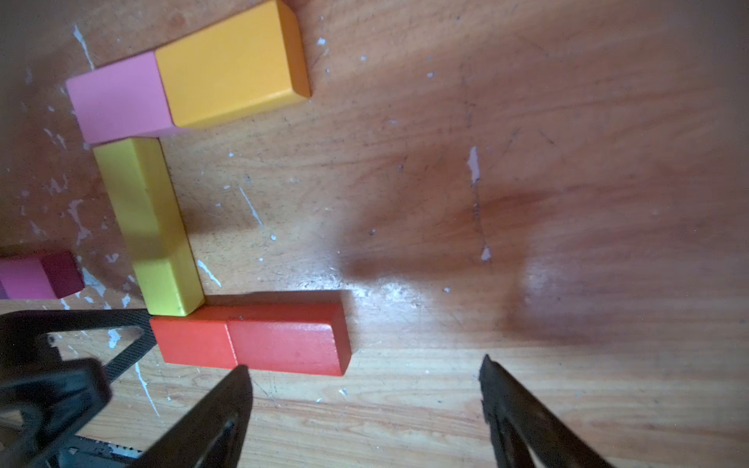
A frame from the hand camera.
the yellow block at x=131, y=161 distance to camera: 13.3 cm
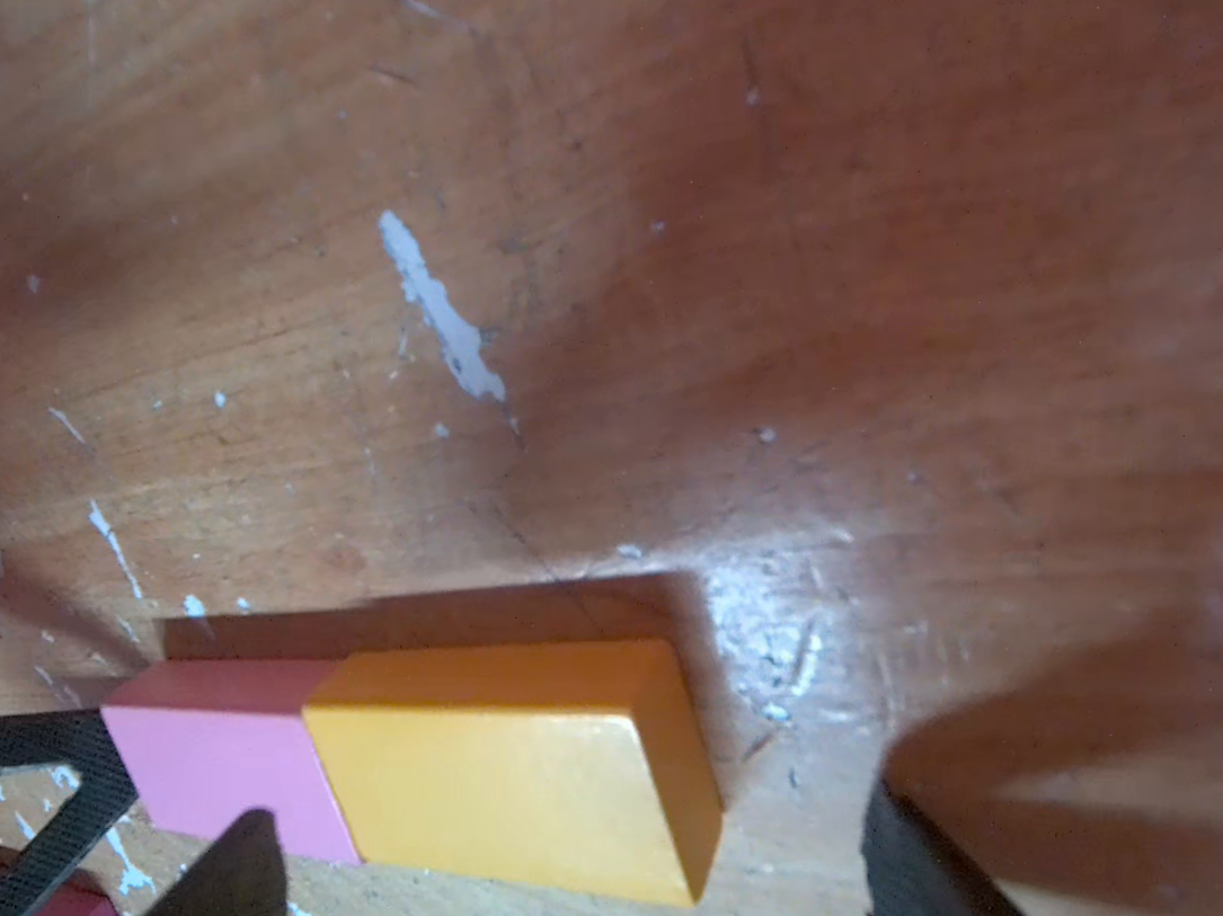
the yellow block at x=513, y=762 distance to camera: 10.3 cm
